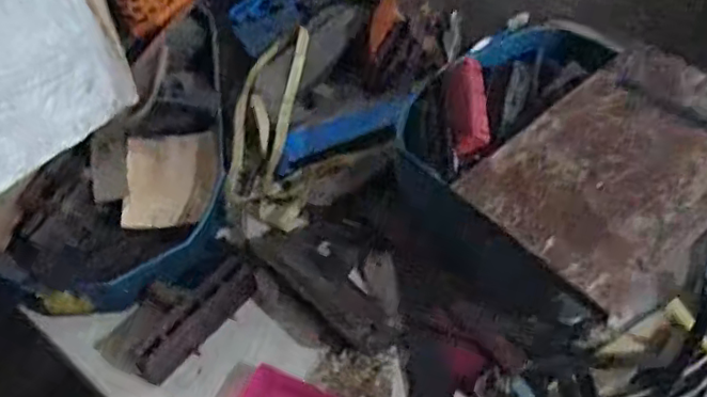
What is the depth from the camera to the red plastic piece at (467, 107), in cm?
64.9
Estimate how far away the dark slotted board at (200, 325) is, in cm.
67.1
